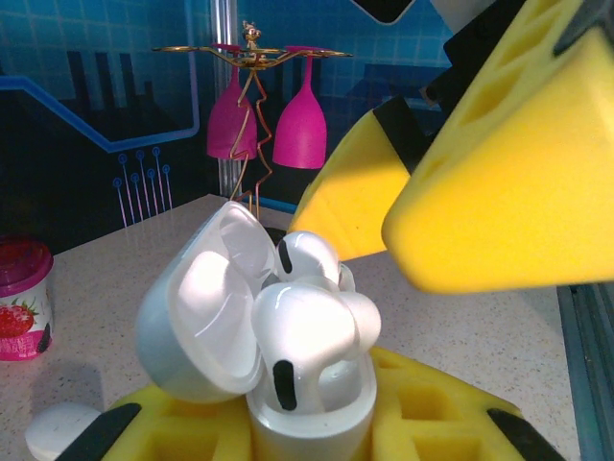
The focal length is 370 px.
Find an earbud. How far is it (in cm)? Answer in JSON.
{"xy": [305, 331], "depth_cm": 6.2}
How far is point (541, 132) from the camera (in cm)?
4.7
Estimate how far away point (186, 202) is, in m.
0.818
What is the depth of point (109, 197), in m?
0.650
